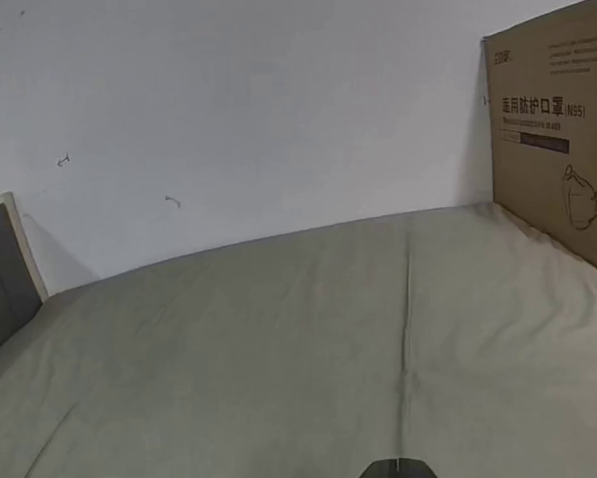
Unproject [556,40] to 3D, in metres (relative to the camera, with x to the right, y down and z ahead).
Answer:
(0.464, -0.424, 0.565)

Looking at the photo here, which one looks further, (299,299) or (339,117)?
(339,117)

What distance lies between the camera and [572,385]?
0.981ft

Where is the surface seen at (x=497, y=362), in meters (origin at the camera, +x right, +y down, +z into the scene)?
(0.225, 0.139, 0.369)

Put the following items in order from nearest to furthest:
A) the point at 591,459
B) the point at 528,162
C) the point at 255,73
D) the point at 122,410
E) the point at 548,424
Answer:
1. the point at 591,459
2. the point at 548,424
3. the point at 122,410
4. the point at 528,162
5. the point at 255,73

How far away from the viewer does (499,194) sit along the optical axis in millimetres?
976

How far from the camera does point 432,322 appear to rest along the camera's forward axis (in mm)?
482

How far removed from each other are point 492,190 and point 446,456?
0.943 meters

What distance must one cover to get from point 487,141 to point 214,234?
0.833 metres

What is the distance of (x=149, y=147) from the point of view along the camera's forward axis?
3.389 ft

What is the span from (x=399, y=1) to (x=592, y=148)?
655mm

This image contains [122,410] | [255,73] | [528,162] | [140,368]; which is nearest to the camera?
[122,410]

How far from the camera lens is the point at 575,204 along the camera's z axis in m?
0.596

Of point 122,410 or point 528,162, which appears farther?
point 528,162

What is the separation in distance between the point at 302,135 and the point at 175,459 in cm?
84.4

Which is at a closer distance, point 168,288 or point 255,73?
point 168,288

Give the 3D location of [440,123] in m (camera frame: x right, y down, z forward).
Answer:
(0.376, -0.337, 0.982)

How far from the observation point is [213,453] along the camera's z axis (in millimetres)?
350

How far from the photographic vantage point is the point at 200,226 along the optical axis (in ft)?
3.599

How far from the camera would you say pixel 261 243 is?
1.039 meters

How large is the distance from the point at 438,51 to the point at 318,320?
81.0 cm

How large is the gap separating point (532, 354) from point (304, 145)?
2.634 feet

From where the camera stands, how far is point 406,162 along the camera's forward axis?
3.346 ft
